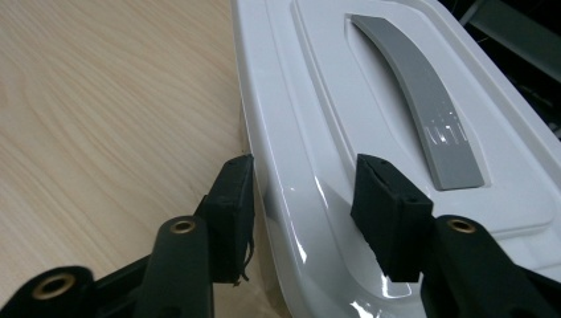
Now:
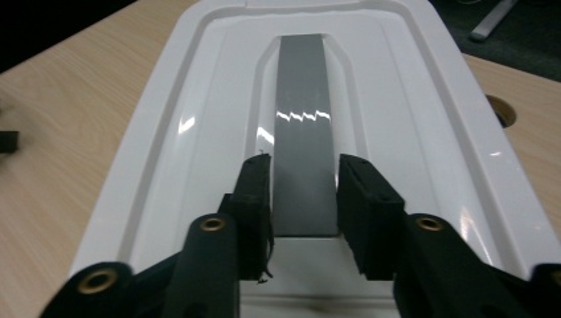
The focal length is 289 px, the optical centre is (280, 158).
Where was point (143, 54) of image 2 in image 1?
out of view
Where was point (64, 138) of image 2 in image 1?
out of view
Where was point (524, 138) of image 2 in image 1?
hidden
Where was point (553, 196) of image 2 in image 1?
hidden
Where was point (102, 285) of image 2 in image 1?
on the gripper
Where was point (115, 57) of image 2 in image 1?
out of view
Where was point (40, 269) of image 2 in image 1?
out of view
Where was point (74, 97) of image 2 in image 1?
out of view
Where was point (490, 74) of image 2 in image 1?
hidden
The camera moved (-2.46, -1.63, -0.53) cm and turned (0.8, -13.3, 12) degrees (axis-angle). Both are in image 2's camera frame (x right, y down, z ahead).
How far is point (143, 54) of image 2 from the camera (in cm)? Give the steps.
Match in image 1: out of view, so can't triangulate
Depth by eye ≈ 40.1 cm
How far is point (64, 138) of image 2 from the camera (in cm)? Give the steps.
Match in image 1: out of view, so can't triangulate
Depth by eye ≈ 32.2 cm
